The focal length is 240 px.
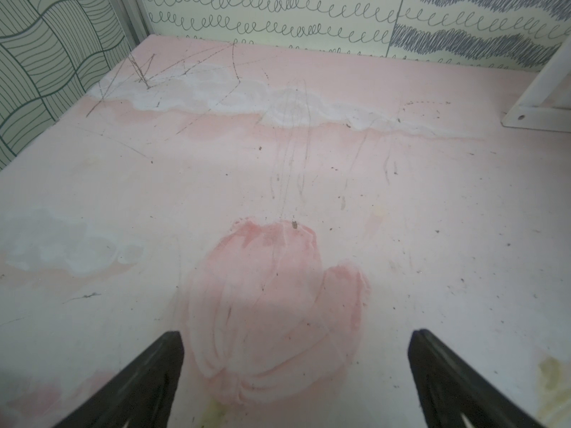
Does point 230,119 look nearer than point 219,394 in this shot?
No

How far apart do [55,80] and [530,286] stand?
49.6cm

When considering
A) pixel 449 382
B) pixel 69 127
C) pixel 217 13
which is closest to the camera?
pixel 449 382

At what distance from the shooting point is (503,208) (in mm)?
188

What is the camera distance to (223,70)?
1.002ft

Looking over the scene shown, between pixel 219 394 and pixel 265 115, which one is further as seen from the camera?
pixel 265 115

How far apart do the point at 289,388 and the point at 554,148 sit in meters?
0.321

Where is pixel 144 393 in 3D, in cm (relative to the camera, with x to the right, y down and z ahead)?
(-4.3, 5.1, 7.6)

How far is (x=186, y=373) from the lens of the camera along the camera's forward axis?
0.435 feet

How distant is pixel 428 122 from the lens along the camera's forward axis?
0.250 m

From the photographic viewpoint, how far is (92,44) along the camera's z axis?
1.091 ft

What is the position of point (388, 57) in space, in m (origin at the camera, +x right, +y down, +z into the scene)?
(0.160, -0.228, 0.361)

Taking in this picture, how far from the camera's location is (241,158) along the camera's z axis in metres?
0.220

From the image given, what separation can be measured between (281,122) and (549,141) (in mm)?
276

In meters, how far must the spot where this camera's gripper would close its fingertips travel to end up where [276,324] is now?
0.051

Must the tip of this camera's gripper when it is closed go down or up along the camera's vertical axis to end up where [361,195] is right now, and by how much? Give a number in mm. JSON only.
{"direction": "up", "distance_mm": 62}

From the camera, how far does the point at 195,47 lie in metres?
0.338

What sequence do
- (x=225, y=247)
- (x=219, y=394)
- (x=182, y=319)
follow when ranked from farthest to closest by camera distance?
(x=225, y=247), (x=182, y=319), (x=219, y=394)

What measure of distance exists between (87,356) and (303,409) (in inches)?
4.73

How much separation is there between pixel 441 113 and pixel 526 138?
0.084 meters

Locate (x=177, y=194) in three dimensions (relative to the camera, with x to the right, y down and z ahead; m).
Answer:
(-0.087, -0.015, 0.198)

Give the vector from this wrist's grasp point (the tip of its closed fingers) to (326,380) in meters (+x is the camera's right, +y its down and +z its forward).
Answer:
(0.018, 0.035, 0.033)

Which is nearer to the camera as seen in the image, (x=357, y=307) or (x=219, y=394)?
(x=219, y=394)

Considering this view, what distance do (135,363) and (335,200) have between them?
155mm

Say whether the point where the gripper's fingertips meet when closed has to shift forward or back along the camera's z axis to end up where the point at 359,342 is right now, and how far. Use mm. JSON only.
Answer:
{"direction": "forward", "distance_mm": 42}

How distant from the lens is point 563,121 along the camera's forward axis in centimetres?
23.1

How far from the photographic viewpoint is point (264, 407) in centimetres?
12.4
